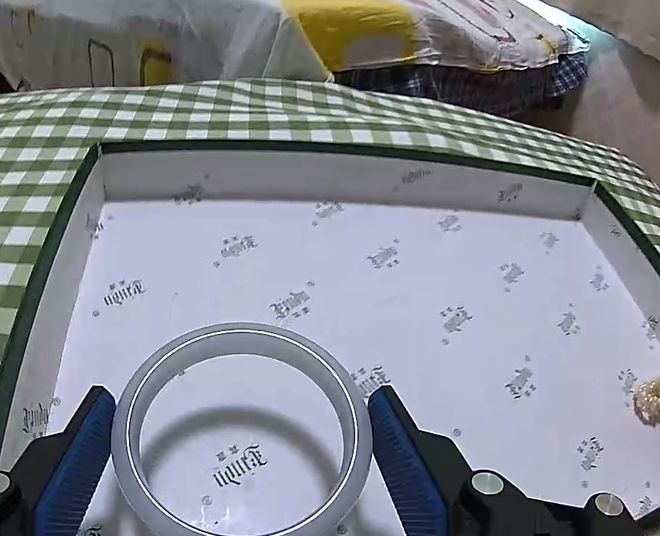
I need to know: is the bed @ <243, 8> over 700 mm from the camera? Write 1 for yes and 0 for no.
0
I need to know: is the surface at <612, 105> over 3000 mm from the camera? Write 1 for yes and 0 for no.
0
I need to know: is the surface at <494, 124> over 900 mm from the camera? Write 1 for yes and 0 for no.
0
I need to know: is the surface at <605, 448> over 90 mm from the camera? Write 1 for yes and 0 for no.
1
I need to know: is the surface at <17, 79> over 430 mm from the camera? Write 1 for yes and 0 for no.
1
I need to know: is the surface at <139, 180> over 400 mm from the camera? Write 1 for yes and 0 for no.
0
